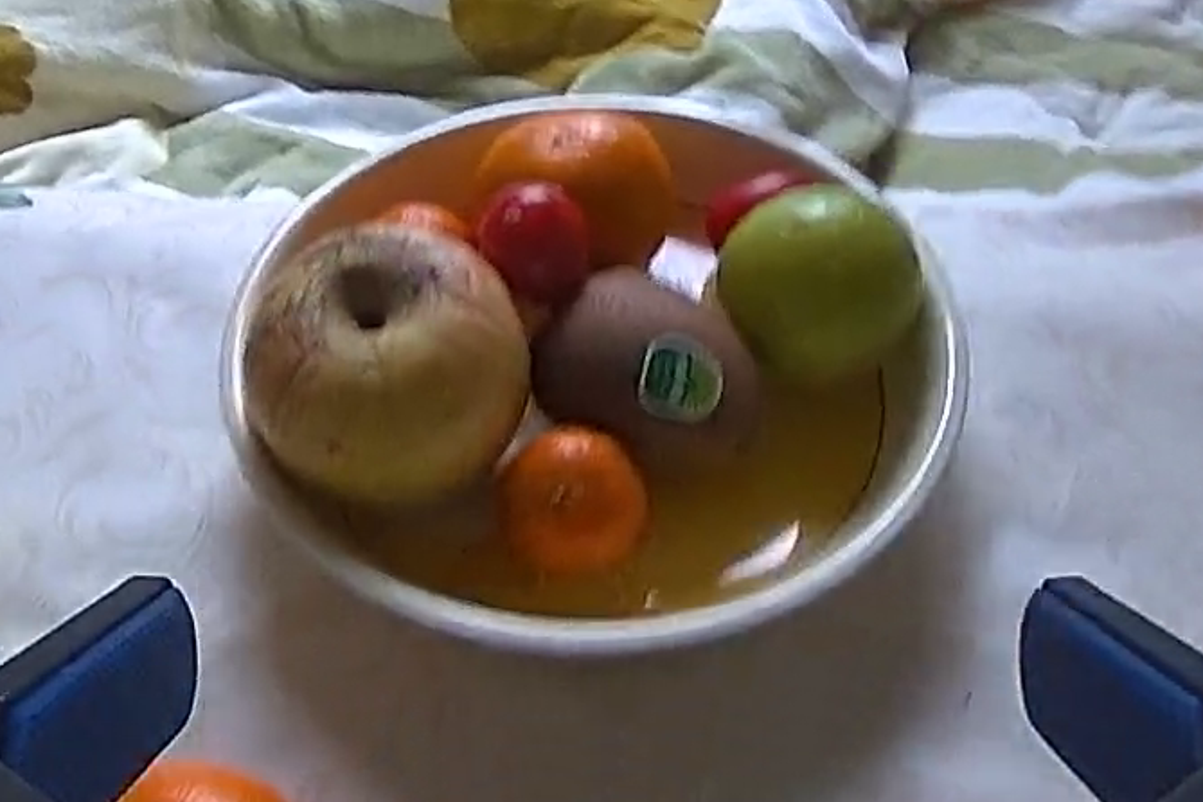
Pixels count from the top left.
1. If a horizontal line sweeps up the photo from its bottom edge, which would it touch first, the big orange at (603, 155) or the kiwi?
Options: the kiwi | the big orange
the kiwi
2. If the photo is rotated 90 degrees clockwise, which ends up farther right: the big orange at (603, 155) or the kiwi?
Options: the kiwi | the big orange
the big orange
